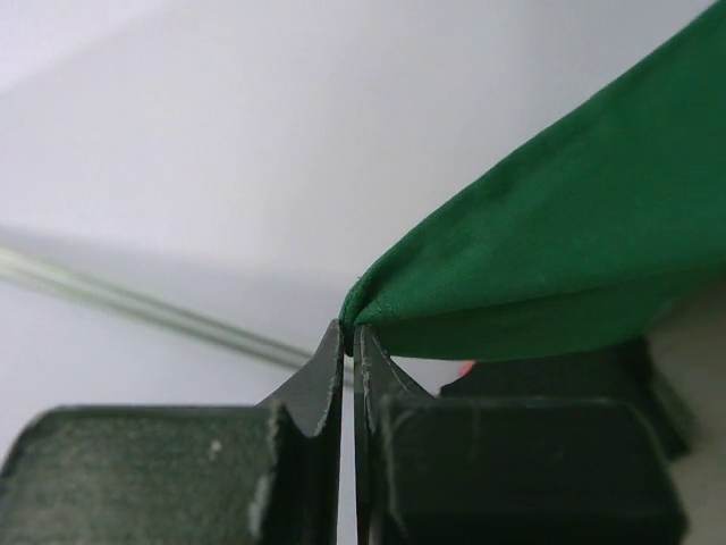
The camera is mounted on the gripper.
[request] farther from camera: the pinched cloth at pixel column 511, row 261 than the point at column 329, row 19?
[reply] No
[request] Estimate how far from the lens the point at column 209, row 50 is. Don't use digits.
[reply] Forty-seven centimetres
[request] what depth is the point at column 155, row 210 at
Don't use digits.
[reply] Fifty-four centimetres
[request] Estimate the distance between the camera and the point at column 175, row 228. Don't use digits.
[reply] Fifty-six centimetres
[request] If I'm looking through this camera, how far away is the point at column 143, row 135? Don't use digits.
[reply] Fifty centimetres
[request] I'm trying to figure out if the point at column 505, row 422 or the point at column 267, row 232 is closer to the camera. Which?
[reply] The point at column 505, row 422
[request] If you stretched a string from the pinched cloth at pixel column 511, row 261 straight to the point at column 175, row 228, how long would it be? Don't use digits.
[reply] Fifty centimetres
